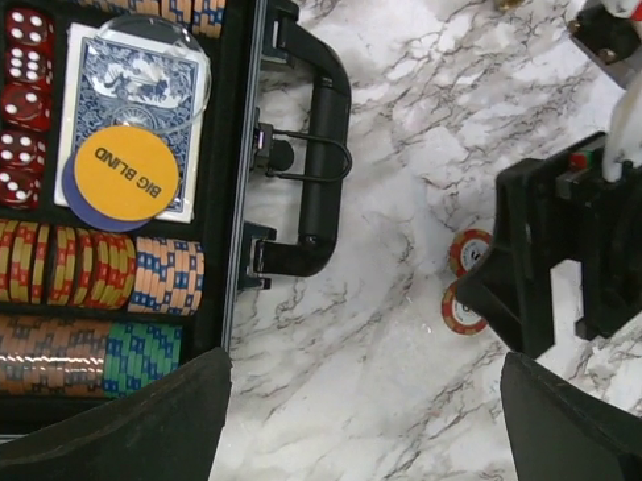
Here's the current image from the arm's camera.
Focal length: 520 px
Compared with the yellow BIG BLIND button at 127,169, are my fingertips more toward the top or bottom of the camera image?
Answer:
Bottom
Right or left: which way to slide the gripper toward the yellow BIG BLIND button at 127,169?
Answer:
Left
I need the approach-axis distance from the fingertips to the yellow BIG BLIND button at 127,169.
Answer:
135 mm
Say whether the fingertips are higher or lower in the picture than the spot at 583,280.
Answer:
Lower
